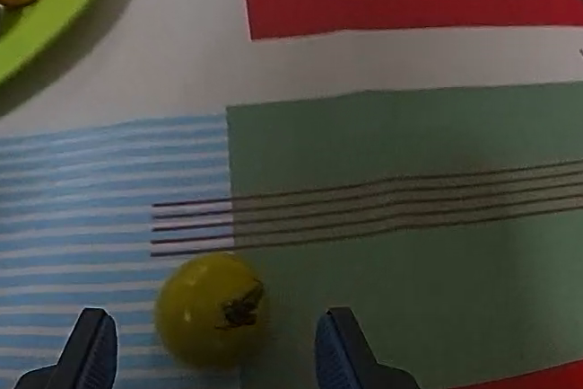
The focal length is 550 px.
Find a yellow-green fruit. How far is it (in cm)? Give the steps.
Location: (213, 311)
Edge pixels: (209, 254), (209, 367)
Size in the image = 367 - 254 = 113 px
True size ≈ 2.8 cm
Distance from the camera = focal length * true size / size in the image = 550 * 2.8 / 113 = 13.6 cm
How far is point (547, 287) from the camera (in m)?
0.141
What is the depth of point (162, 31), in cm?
23.4
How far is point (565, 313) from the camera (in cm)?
13.5
